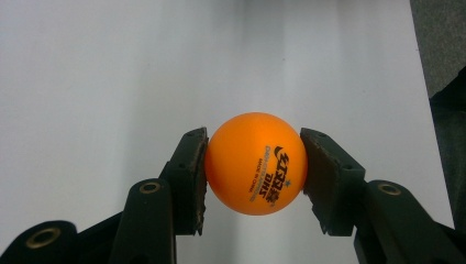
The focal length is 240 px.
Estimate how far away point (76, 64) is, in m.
0.256
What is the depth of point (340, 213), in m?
0.069
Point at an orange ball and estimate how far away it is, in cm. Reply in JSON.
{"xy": [256, 157], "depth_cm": 7.0}
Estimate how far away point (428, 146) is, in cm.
19.4
